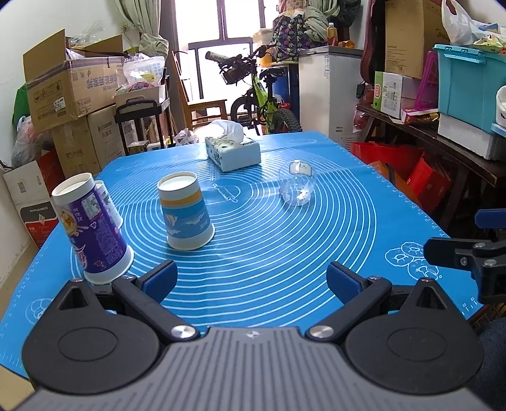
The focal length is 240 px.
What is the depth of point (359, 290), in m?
0.10
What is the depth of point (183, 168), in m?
0.54
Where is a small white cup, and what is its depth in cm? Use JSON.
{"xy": [190, 229], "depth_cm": 28.7}
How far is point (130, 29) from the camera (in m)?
1.34
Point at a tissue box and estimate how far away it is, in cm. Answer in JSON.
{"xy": [229, 154], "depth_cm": 47.8}
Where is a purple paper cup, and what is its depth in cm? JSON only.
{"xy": [99, 244], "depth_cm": 22.9}
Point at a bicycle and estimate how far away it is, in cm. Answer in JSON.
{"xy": [231, 70], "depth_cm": 141.3}
